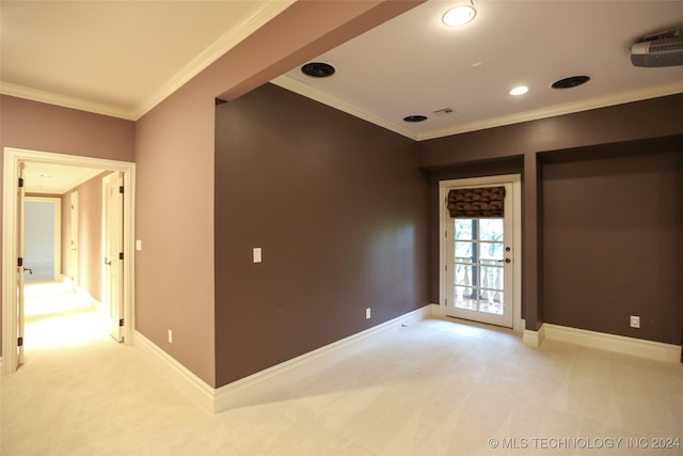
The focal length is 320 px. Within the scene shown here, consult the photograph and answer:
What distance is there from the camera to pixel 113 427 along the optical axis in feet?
7.44

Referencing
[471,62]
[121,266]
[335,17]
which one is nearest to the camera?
[335,17]

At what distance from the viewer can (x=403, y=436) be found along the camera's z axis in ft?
7.15

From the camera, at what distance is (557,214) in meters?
4.05

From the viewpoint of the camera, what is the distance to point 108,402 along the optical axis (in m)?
2.59

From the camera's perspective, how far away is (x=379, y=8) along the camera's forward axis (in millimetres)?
1417

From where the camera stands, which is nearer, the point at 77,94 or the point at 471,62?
the point at 471,62

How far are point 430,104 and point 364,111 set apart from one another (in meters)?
0.75

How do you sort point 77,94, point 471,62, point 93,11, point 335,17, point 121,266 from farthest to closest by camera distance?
point 121,266 > point 77,94 > point 471,62 > point 93,11 > point 335,17

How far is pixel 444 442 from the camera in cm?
211

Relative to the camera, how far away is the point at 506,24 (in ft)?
7.04

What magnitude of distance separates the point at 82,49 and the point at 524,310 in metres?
5.31

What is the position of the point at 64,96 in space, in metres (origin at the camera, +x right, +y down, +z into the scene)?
(-2.77, -1.31, 3.22)

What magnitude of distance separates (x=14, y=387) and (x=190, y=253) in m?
1.96

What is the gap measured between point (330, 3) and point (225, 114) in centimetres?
129

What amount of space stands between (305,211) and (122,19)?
1913 mm

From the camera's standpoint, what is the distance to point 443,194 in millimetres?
5039

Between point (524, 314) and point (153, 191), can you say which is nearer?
point (153, 191)

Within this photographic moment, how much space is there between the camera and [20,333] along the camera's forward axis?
3.23 meters

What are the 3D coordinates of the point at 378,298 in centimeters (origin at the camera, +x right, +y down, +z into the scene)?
(46, 88, 400)

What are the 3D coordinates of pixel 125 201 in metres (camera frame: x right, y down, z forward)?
(-2.53, -0.31, 3.77)

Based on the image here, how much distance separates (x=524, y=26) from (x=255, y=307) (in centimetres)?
288

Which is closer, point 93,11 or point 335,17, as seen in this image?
point 335,17
